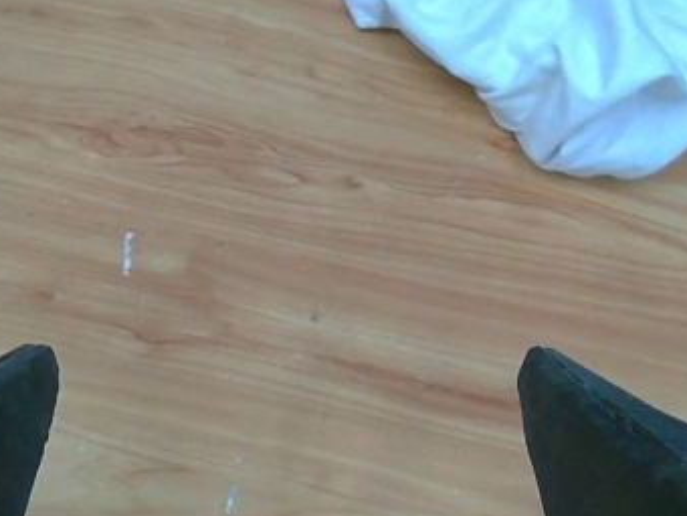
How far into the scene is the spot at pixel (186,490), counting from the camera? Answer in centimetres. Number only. 37.7
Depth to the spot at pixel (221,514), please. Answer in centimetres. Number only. 37.5
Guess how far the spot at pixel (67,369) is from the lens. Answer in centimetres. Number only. 39.4
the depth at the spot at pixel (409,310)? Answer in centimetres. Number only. 43.6
